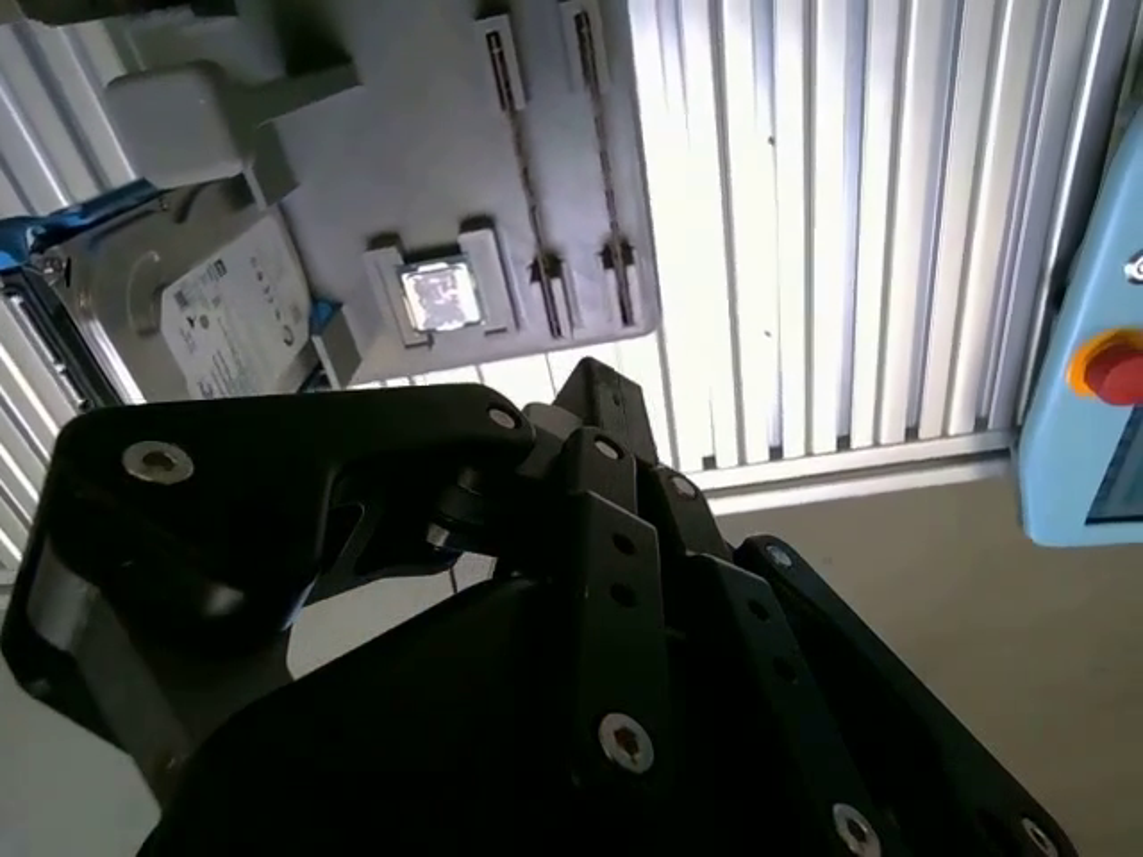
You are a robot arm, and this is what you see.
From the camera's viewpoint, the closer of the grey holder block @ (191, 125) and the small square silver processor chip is the grey holder block.
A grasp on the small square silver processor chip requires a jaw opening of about 3.5 cm.
